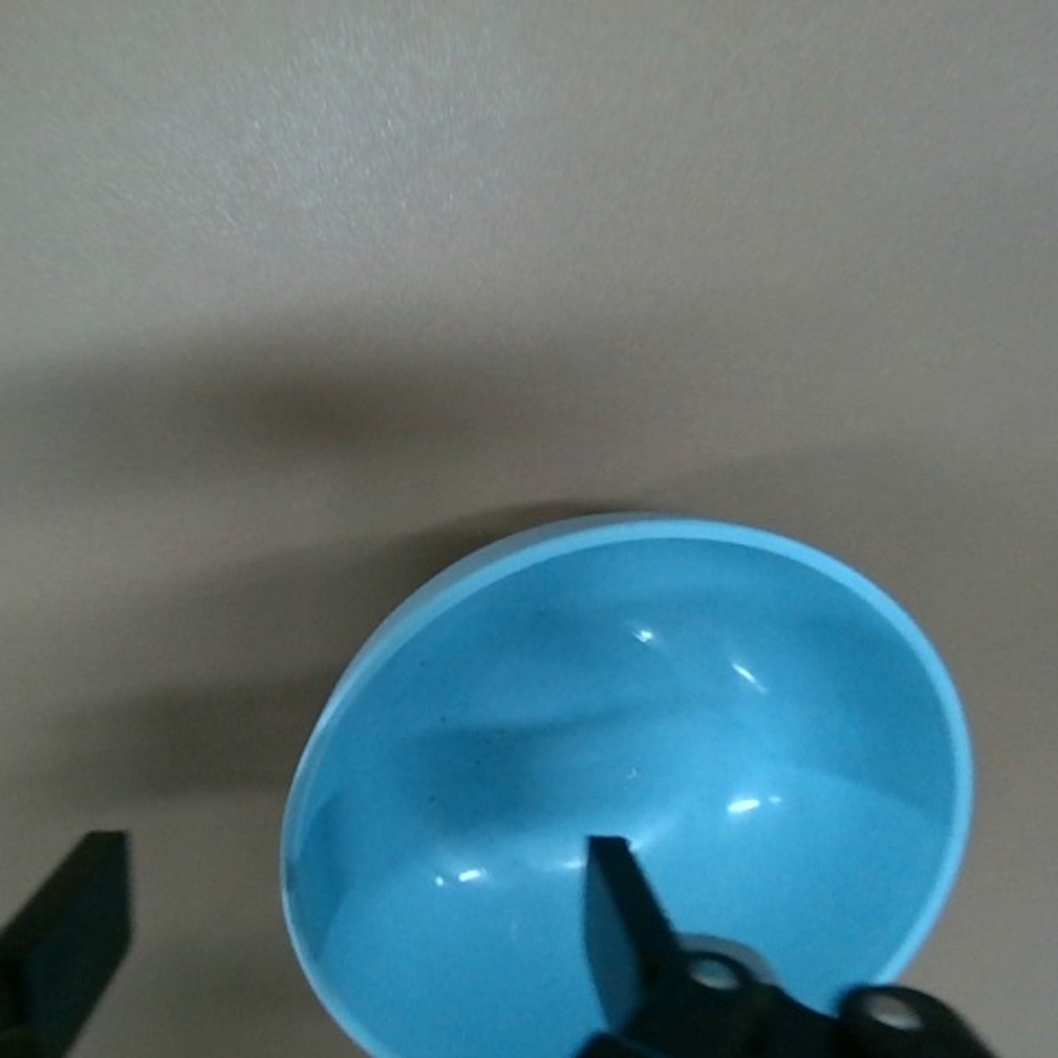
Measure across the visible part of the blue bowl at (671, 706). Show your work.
True size ≈ 12.7 cm
Opposite edges: (282, 839), (964, 719)
Size in the image = √((964 − 282)² + (839 − 719)²) = 692 px
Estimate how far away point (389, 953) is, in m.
0.184
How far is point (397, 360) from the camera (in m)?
0.183
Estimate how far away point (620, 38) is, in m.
0.169
